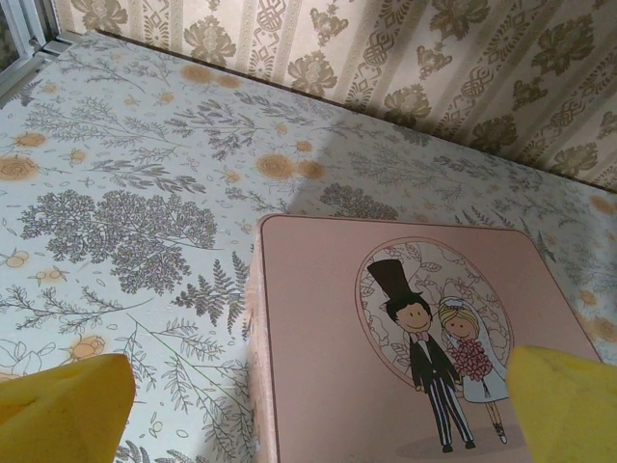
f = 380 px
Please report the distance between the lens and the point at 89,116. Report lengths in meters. Roughly 0.39 meters
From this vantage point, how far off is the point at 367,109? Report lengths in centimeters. Roughly 55 centimeters
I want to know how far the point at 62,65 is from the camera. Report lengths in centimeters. Roughly 43 centimeters
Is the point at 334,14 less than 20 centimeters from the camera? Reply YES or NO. NO
